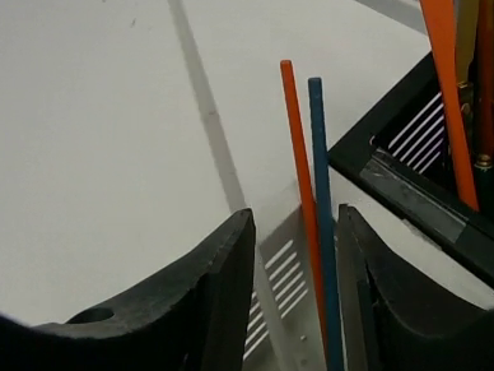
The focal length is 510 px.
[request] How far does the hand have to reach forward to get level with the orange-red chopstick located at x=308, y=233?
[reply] Roughly 20 mm.
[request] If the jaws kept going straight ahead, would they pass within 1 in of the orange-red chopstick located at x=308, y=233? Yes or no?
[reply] No.
